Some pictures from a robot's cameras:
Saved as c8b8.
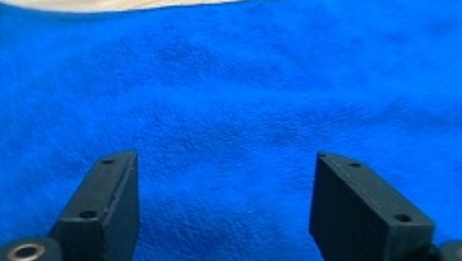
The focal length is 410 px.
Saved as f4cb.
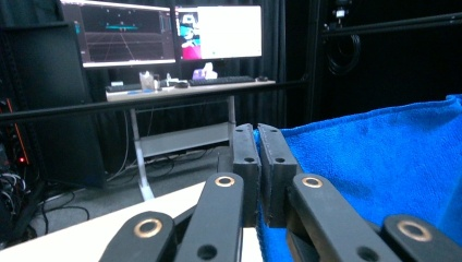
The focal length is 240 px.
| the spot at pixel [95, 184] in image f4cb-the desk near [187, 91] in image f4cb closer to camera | the desk near [187, 91] in image f4cb |
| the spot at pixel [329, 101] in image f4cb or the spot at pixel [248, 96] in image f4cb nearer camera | the spot at pixel [329, 101] in image f4cb |
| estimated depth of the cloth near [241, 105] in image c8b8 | 172 millimeters |
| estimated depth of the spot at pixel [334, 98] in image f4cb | 1521 millimeters |
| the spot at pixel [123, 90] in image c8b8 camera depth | 170 millimeters |
